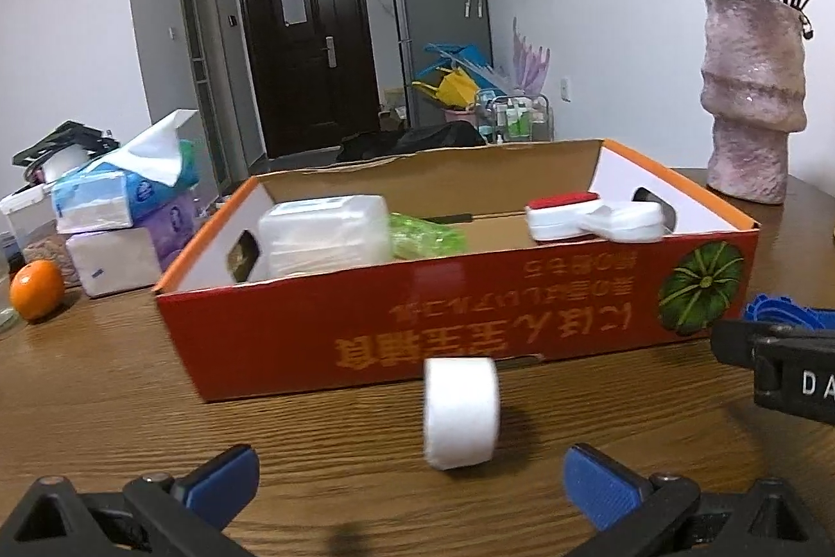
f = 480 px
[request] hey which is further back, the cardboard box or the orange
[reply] The orange
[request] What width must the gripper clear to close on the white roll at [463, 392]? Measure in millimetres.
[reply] 28 millimeters
